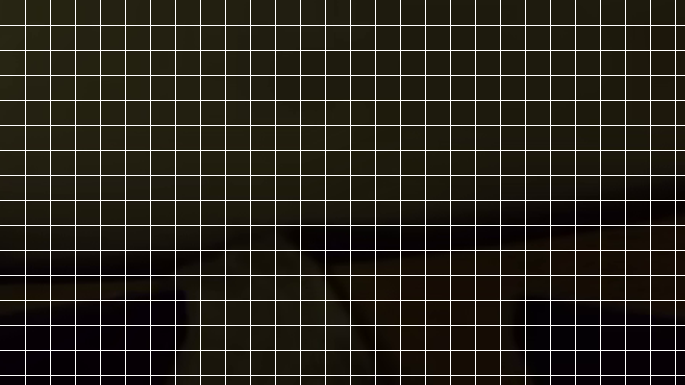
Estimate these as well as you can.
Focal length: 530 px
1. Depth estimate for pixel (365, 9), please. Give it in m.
Roughly 0.220 m.
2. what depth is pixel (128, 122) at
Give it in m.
Pixel (128, 122) sits about 0.272 m away.
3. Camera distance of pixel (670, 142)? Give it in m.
0.293 m.
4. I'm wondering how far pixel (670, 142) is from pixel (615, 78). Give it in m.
It's about 0.083 m.
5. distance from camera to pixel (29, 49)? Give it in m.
Maybe 0.226 m.
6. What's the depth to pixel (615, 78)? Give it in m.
Roughly 0.252 m from the viewpoint.
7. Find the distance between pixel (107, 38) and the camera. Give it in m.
I'd estimate 0.225 m.
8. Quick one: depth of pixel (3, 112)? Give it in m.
Estimated at 0.259 m.
